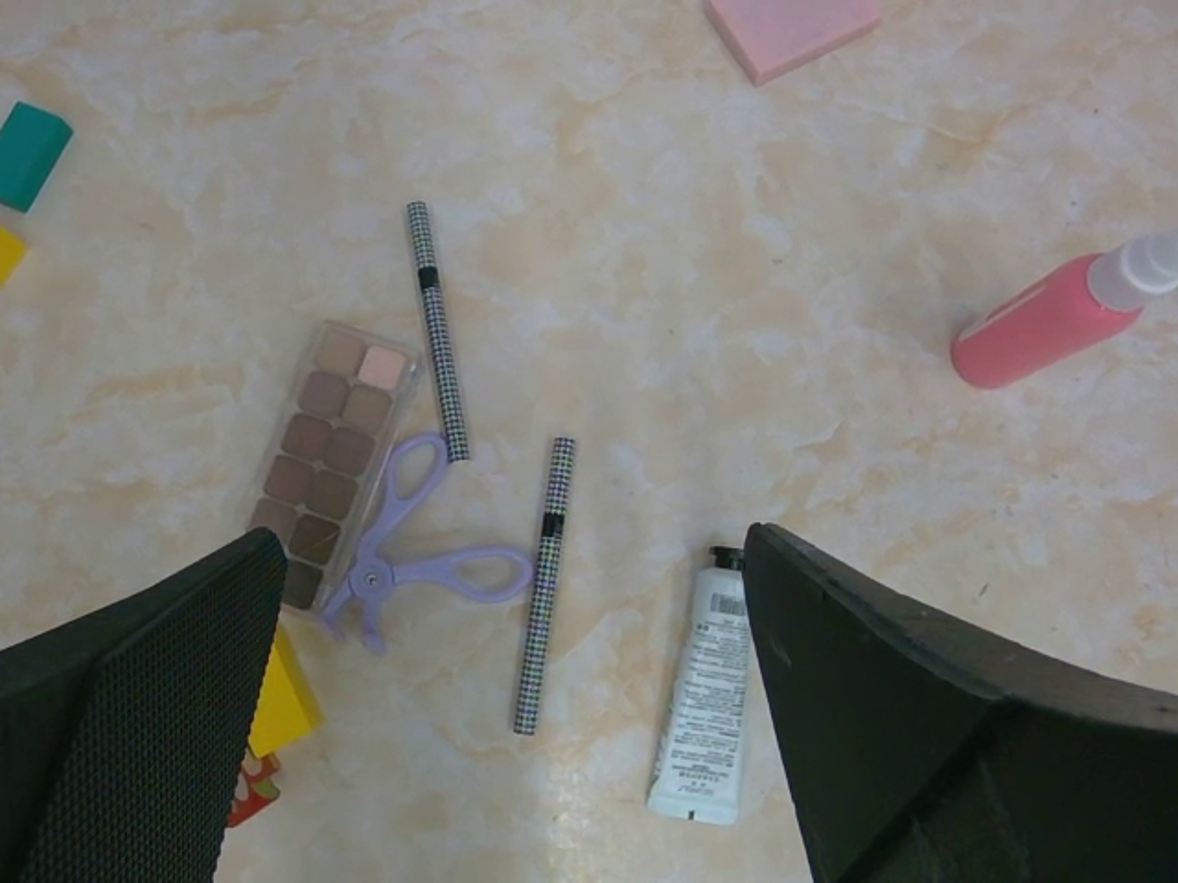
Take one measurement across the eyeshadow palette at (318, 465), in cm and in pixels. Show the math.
Real span ≈ 5.3 cm
Opposite edges: (270, 448), (376, 486)
Span in pixels = √((376 − 270)² + (486 − 448)²) = 113 px
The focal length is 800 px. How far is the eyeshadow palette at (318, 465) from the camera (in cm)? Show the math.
Distance = focal length × real span / span in pixels = 800 × 5.3 / 113 = 37.5 cm
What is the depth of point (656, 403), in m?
0.370
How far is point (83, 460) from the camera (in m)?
0.366
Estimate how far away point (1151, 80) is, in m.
0.403
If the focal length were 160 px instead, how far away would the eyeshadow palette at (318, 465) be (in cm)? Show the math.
Distance = focal length × real span / span in pixels = 160 × 5.3 / 113 = 7.5 cm
